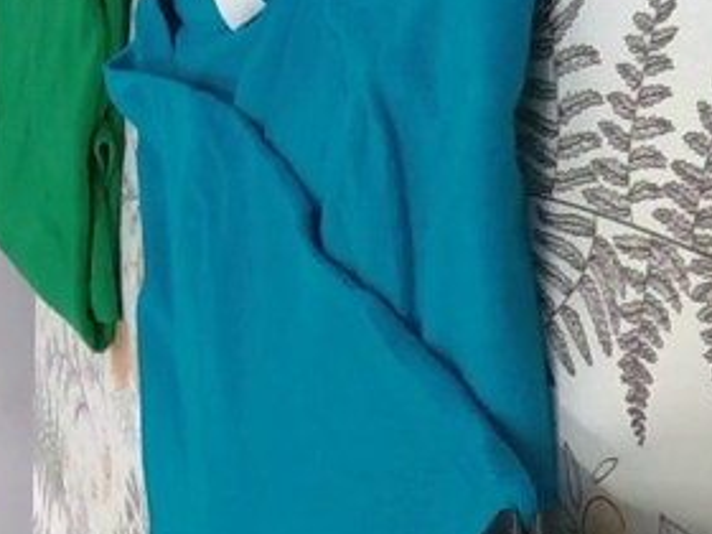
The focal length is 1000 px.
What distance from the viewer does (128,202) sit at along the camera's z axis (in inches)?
16.93

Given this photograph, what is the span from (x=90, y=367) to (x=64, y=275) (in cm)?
6.5

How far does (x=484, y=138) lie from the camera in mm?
159

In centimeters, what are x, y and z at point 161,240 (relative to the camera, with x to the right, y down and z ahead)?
(-6.1, -0.8, 34.0)

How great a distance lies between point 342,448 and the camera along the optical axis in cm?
21.1

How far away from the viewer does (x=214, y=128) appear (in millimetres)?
283

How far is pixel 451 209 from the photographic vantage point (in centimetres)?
16.8

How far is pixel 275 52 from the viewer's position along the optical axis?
0.820ft

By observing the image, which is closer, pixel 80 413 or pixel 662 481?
pixel 662 481

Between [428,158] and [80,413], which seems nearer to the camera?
[428,158]

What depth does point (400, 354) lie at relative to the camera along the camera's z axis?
0.605ft

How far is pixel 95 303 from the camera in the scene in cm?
44.4

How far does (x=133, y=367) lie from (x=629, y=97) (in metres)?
0.317

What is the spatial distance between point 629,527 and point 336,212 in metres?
0.097

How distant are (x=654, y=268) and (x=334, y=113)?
106 millimetres

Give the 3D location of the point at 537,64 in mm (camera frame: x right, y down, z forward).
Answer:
(29, -32, 162)

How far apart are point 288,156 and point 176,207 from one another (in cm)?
7.2

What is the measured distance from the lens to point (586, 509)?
0.146 metres

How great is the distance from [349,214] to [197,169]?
3.99 inches

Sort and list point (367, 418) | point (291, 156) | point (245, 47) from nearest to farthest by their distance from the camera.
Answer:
point (367, 418) → point (291, 156) → point (245, 47)

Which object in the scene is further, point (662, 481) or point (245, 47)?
point (245, 47)

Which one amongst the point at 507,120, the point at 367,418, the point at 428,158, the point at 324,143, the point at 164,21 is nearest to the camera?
the point at 507,120

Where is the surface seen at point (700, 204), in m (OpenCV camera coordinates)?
(0.044, -0.008, 0.126)
